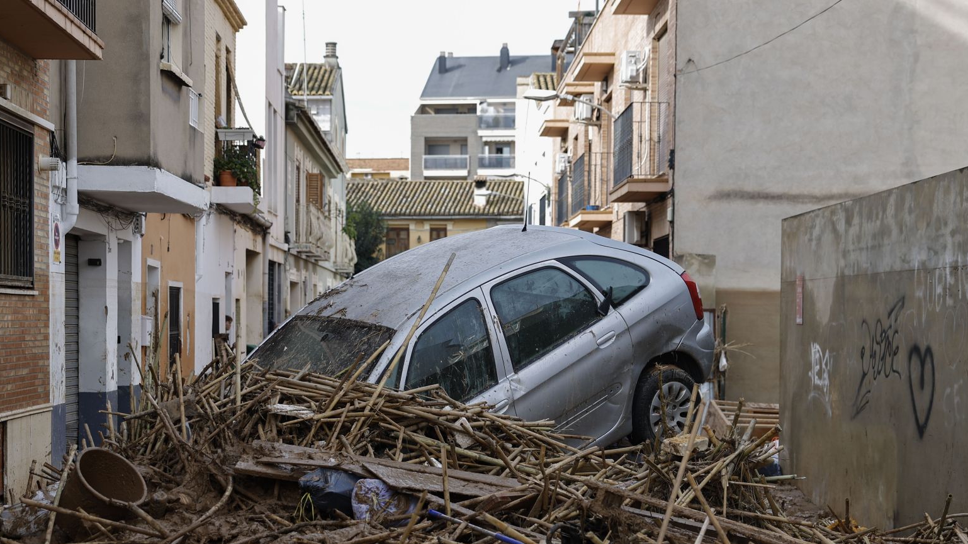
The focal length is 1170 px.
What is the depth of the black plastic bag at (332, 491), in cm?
646.9
